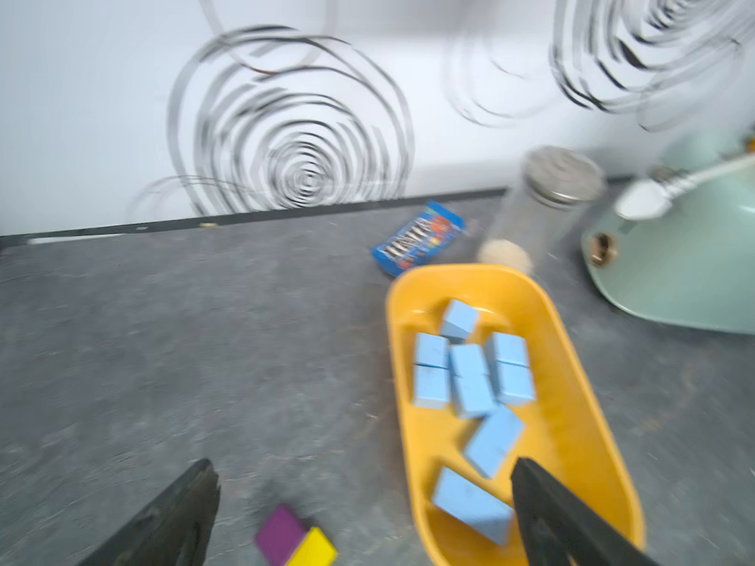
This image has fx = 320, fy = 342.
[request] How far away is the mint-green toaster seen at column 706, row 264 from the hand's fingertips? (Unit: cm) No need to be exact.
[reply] It measures 39 cm.
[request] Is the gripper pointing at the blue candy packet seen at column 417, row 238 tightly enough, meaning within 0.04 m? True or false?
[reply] false
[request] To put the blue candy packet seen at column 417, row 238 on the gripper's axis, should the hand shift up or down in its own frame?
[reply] To aim directly at the blue candy packet seen at column 417, row 238, the end effector must shift, in its own frame, down.
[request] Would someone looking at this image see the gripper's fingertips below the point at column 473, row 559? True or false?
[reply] False.
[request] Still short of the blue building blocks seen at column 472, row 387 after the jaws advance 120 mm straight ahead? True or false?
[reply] true
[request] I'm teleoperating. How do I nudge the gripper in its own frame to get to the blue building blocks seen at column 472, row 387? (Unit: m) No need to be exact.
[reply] The gripper should go 0.10 m right, 0.13 m down and 0.16 m forward.
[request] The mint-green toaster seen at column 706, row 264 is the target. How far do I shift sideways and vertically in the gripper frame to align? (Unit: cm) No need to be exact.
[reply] In gripper coordinates, pointing the fingers straight at the mint-green toaster seen at column 706, row 264 calls for a shift of 33 cm right and 3 cm down.
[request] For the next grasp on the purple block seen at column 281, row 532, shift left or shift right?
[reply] Left, as far as I can tell.
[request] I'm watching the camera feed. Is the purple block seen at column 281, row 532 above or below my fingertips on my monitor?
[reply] The purple block seen at column 281, row 532 appears below the fingertips in the shot.
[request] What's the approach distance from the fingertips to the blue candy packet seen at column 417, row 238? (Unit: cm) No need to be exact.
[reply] Around 34 cm to go.
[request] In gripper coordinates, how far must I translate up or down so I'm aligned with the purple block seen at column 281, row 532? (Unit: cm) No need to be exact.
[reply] The gripper's vertical error to the purple block seen at column 281, row 532, expressed in its own frame, is 17 cm down.
